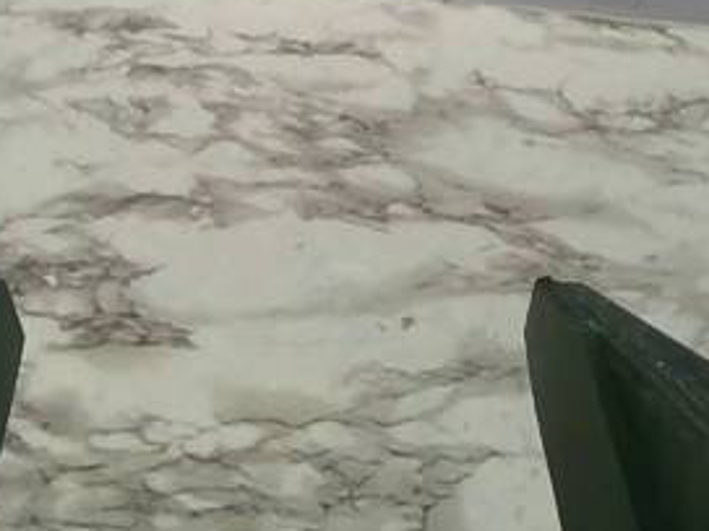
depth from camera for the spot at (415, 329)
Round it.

Looking through the camera, the spot at (415, 329) is about 50 centimetres away.

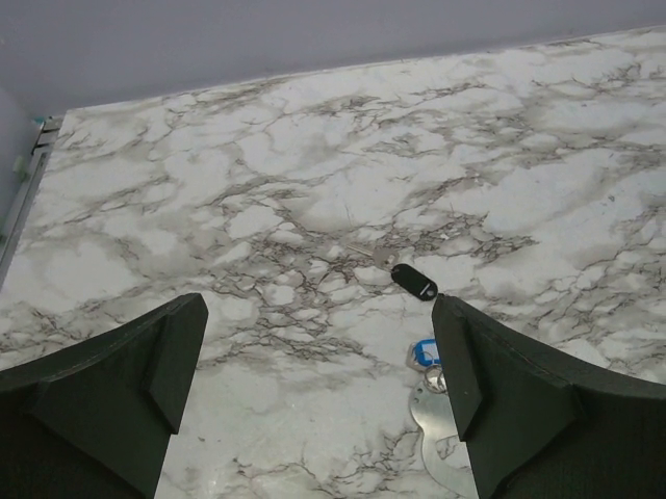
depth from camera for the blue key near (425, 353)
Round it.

Looking through the camera, the blue key near (425, 353) is about 34 centimetres away.

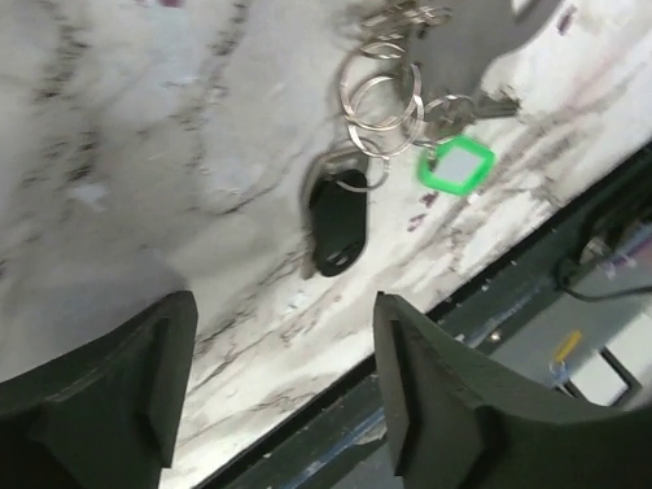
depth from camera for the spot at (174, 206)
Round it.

Looking through the camera, the spot at (174, 206) is about 13 centimetres away.

